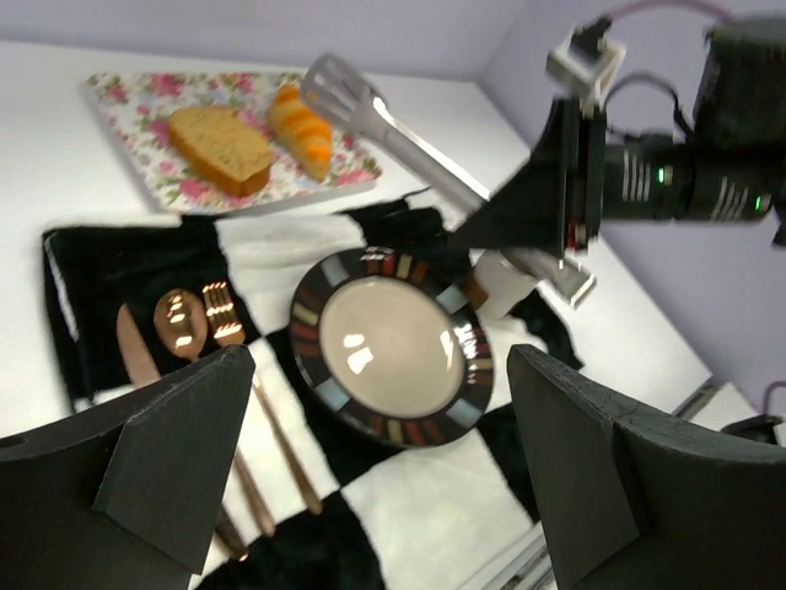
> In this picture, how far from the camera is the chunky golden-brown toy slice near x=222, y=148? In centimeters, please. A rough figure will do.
52 cm
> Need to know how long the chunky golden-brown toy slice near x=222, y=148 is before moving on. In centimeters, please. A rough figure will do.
13 cm
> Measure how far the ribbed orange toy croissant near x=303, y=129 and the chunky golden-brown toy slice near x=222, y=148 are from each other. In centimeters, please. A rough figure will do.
11 cm
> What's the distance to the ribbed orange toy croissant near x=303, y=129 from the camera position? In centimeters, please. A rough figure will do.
58 cm
